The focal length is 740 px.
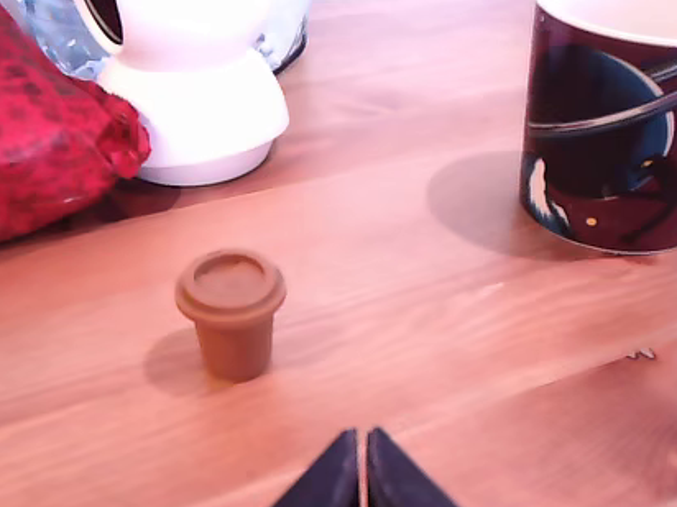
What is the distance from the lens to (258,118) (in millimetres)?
301

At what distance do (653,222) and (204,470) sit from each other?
0.174 m

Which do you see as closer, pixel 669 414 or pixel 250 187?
pixel 669 414

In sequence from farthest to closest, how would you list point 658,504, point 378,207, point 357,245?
1. point 378,207
2. point 357,245
3. point 658,504

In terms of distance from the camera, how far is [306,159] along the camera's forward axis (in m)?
0.325

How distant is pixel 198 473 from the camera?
0.615 feet

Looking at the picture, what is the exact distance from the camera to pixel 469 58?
42.5cm

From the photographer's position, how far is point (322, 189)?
0.305 m

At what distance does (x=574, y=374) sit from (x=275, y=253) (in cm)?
11.0

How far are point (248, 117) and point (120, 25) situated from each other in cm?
5.7

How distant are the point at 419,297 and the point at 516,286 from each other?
0.112ft

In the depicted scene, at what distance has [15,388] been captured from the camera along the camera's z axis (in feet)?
0.694

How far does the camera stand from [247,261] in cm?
21.1

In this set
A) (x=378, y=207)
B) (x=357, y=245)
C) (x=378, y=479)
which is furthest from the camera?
(x=378, y=207)

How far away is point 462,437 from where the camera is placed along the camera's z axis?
0.198 metres

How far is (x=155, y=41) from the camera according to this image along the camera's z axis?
27.1 centimetres

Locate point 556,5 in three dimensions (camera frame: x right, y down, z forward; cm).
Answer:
(7.6, -8.6, 26.5)

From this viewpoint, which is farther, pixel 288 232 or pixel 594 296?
pixel 288 232

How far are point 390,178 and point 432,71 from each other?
121 millimetres

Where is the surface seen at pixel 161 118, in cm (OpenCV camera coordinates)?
(-6.7, -5.1, 28.5)

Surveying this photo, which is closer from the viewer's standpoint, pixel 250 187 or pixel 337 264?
pixel 337 264

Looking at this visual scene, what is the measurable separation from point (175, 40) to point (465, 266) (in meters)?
0.132

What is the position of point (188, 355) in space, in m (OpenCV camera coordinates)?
(-0.046, 0.031, 0.223)
